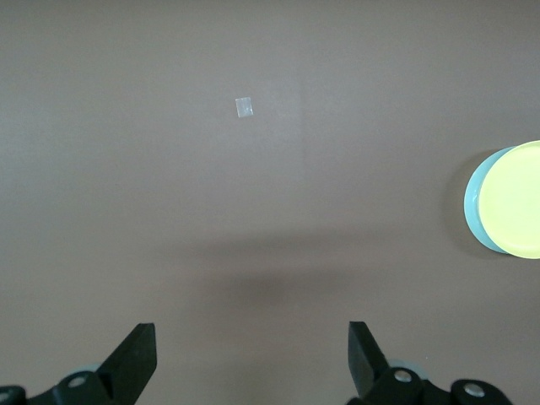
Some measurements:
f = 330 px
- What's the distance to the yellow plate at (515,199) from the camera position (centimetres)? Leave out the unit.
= 51.0
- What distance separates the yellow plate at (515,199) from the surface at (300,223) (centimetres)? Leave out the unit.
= 33.9
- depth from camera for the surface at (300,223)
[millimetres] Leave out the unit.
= 553
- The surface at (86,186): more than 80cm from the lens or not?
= No.
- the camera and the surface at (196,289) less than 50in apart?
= Yes.
